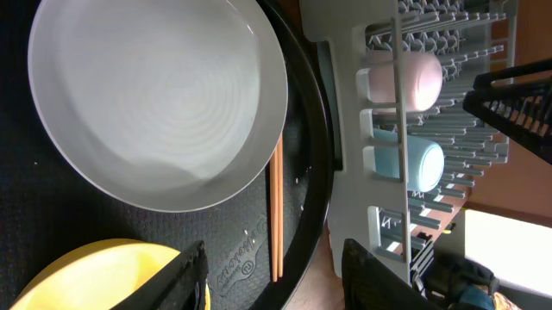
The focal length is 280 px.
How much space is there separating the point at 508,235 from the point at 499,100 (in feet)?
8.919

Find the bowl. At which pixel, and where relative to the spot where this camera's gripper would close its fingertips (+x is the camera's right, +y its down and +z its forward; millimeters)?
(94, 275), offset (-124, 49, 95)

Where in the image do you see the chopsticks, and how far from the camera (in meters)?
[276,215], 0.295 meters

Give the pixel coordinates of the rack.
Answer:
(388, 224)

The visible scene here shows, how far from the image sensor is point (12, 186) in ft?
0.537

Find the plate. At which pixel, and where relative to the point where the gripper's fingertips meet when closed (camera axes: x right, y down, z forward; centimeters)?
(156, 95), offset (-8.9, -7.9, 11.4)

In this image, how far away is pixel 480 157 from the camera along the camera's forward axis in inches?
22.78

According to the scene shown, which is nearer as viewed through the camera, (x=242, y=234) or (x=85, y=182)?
(x=85, y=182)

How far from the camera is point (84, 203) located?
0.616ft

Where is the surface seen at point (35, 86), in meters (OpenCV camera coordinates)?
(-0.132, -0.038, 0.152)

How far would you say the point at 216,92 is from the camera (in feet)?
0.793

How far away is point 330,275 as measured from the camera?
15.31 inches

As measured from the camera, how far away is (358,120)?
0.969ft

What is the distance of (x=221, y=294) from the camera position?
0.265 metres

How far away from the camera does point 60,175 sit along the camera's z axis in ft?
0.583

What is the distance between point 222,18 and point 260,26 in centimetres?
3.4

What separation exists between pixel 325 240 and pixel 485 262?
9.169 feet

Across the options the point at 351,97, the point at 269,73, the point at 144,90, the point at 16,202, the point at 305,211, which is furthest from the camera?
the point at 305,211

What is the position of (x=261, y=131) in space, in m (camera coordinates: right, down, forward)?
(-0.014, -0.023, 0.268)

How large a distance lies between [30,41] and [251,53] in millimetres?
157

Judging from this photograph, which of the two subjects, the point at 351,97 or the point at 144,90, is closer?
the point at 144,90
